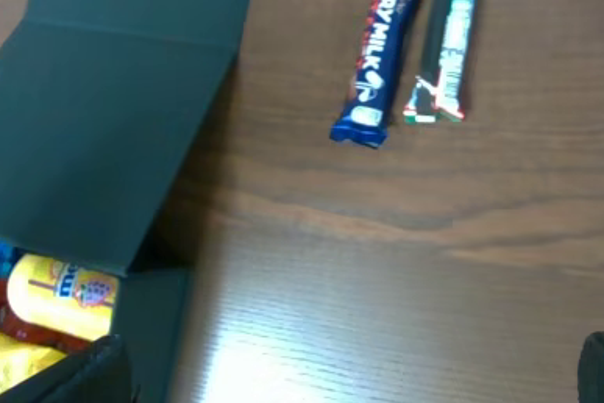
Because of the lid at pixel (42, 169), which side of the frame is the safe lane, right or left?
right
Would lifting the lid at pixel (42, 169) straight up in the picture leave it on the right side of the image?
no
